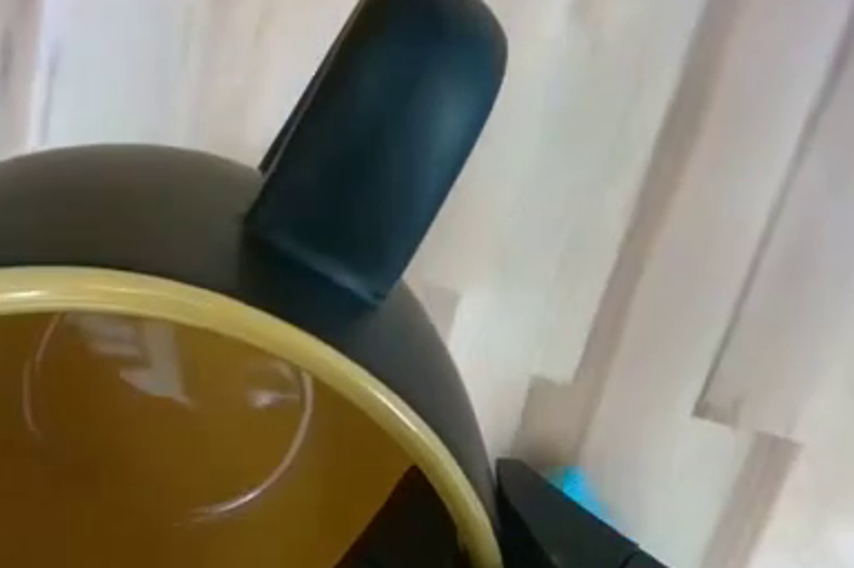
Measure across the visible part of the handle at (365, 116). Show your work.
True size: about 2.1 cm
Edges: (309, 84), (461, 172)
Apparent size = sqrt((461 - 309)^2 + (172 - 84)^2) = 176 px
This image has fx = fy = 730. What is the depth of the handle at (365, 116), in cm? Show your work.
Depth = focal length * true size / apparent size = 730 * 2.1 / 176 = 8.7 cm
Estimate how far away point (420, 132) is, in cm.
8.9
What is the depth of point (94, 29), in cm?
20.4
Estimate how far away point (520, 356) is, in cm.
23.8
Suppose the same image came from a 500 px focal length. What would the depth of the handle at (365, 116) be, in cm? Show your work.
Depth = focal length * true size / apparent size = 500 * 2.1 / 176 = 6.0 cm
